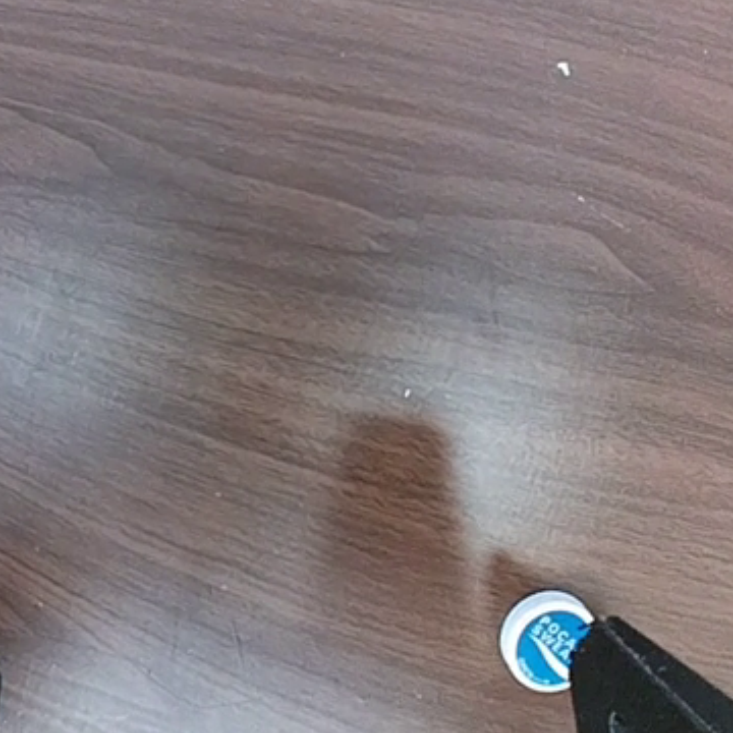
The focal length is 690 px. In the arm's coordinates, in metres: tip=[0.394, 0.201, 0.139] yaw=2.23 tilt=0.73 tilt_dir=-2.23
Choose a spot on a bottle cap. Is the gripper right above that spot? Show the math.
Bottle cap: at (546, 624)
Going straight down, the gripper lands at: (374, 580)
Gap right in the picture ~ 0.053 m
Gap up in the picture ~ -0.016 m
Picture right, in the arm's axes = (cos(yaw), sin(yaw)) = (cos(2.23), sin(2.23)) = (-0.612, 0.790)
Picture up, in the arm's axes = (-sin(yaw), cos(yaw)) = (-0.790, -0.612)
Move = gap right * picture right + gap up * picture up = 0.053 * (-0.612, 0.790) + (-0.016) * (-0.790, -0.612) = (-0.020, 0.052) m
New position = tip + move = (0.394, 0.201) + (-0.020, 0.052) = (0.374, 0.253) m
Distance to move = sqrt((-0.020)**2 + 0.052**2) = 0.056 m
Lined up (within 0.02 m)? 0.056 >= 0.02, so no
